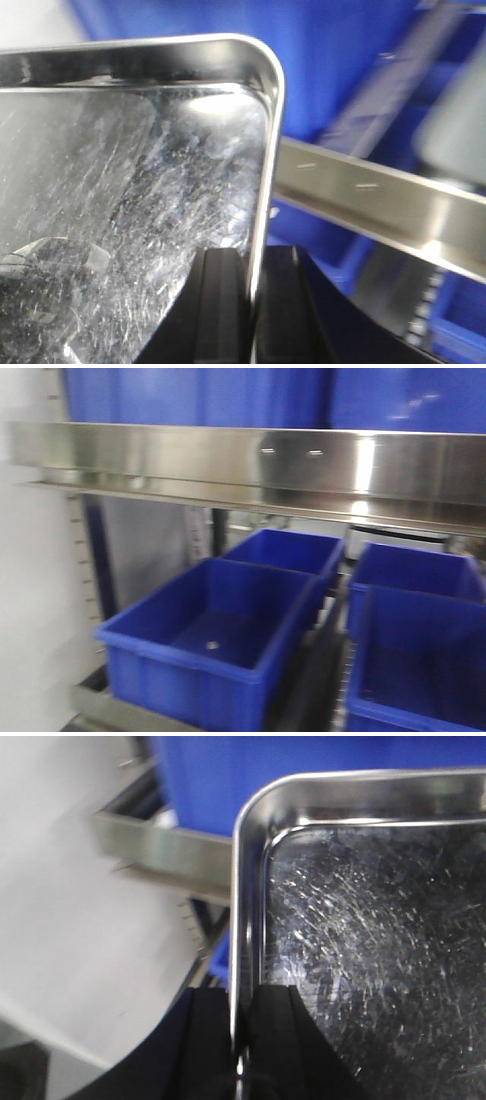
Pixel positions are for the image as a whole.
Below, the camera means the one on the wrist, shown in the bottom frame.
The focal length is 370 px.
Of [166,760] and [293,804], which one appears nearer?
[293,804]

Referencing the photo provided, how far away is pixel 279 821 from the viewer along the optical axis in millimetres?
178

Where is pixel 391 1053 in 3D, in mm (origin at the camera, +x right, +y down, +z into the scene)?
(57, 56, 139)

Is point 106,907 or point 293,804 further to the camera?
point 106,907

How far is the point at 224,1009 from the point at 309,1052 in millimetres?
28

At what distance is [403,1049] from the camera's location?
139 mm

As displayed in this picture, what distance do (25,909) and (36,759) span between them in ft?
0.791

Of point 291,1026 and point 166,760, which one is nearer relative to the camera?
point 291,1026

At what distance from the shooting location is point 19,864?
58.4 cm

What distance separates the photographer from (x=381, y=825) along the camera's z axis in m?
0.170

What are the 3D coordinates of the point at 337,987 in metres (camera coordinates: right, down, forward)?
(0.040, 0.033, 0.146)

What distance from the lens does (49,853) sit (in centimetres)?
61.8

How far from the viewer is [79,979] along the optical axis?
0.775 metres

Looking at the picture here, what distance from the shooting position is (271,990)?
10.3cm

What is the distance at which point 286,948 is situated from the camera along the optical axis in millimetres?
151

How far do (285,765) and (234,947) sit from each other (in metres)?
0.286

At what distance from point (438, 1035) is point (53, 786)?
624 millimetres
